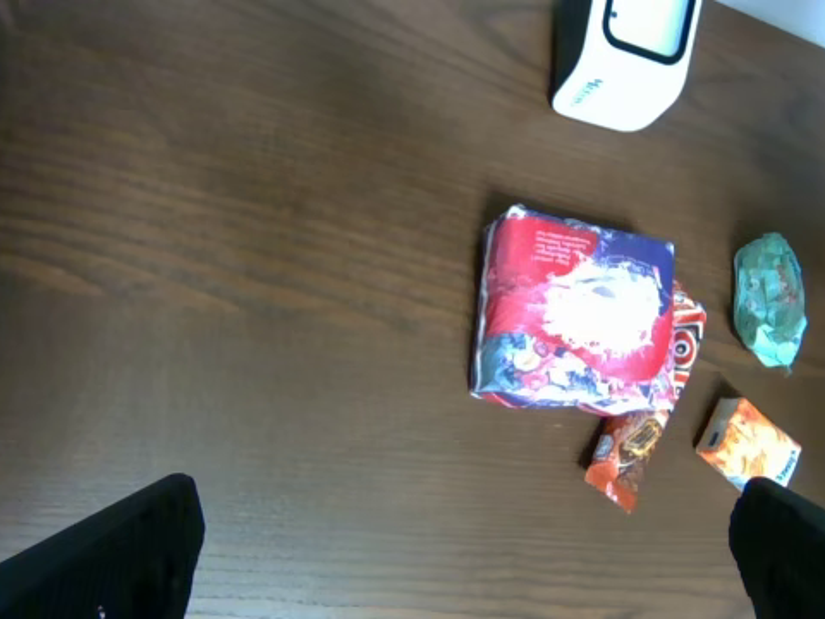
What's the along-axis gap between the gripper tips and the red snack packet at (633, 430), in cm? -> Around 24.1 cm.
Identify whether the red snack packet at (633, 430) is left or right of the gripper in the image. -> Right.
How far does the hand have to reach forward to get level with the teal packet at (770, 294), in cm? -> Around 33.3 cm.
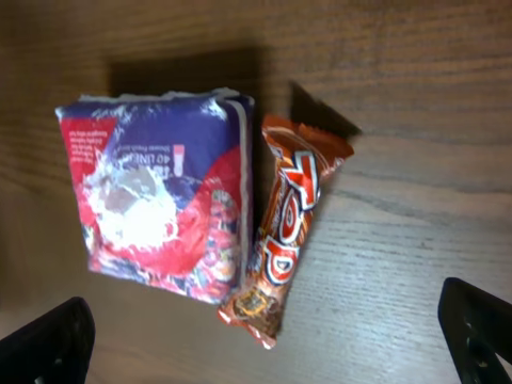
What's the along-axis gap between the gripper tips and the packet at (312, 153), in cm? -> Around 10.6 cm.
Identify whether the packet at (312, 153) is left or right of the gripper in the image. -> Right.
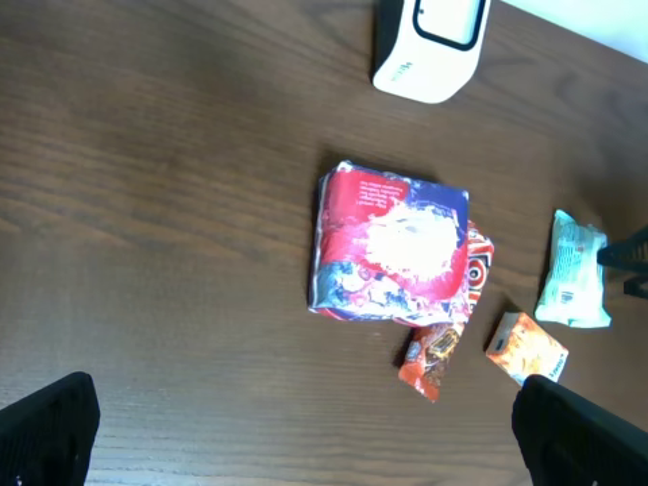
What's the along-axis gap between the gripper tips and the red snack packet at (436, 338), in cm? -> Around 24.1 cm.
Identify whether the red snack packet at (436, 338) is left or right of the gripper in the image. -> Right.
